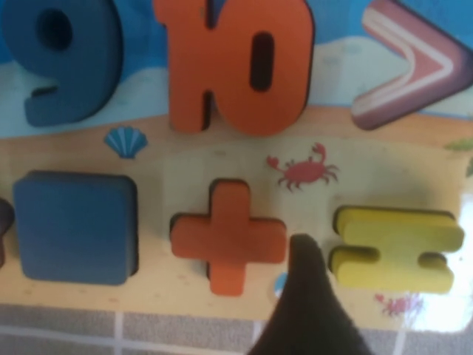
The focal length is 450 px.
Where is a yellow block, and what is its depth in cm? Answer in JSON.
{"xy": [396, 248], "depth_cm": 13.1}
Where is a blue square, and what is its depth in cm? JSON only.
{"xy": [77, 220], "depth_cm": 13.4}
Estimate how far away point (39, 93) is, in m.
0.128
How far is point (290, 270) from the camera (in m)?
0.095
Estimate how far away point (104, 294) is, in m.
0.151
